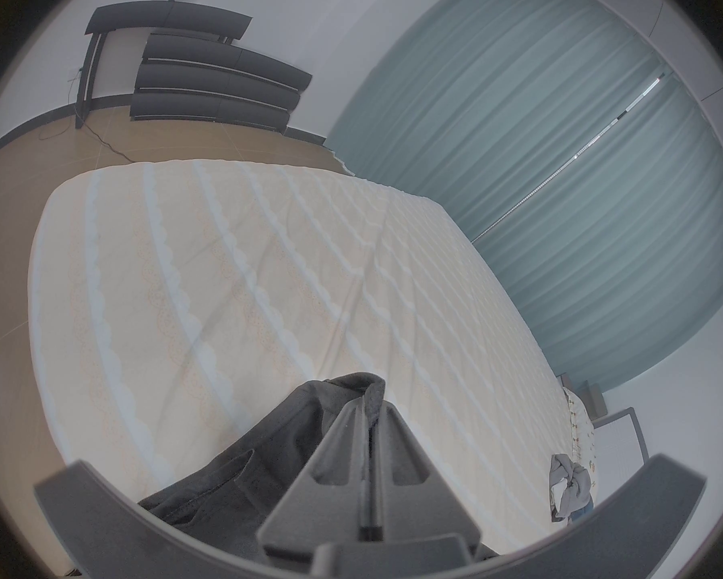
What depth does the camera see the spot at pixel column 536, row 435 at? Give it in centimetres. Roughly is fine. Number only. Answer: 42
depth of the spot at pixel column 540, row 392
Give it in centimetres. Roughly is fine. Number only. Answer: 61
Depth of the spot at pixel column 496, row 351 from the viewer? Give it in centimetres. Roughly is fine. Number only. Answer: 51
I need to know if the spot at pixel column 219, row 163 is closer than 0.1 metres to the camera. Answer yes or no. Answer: no
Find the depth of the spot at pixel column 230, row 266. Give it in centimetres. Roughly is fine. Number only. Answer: 21
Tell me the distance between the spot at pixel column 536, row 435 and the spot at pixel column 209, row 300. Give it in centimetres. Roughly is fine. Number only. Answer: 83
